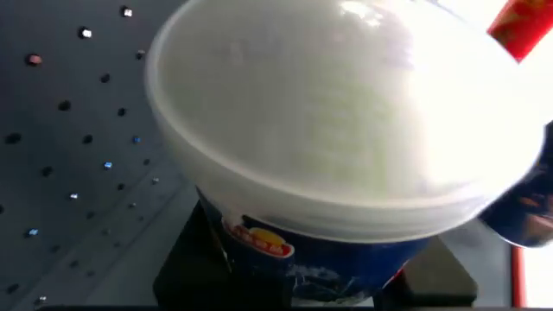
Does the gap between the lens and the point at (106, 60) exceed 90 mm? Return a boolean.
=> True
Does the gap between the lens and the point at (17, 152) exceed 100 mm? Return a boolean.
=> True
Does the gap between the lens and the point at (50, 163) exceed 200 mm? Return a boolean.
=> False
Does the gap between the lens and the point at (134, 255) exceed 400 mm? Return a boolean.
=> False
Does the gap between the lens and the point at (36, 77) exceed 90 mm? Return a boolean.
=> True
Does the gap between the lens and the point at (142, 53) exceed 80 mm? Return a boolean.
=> True
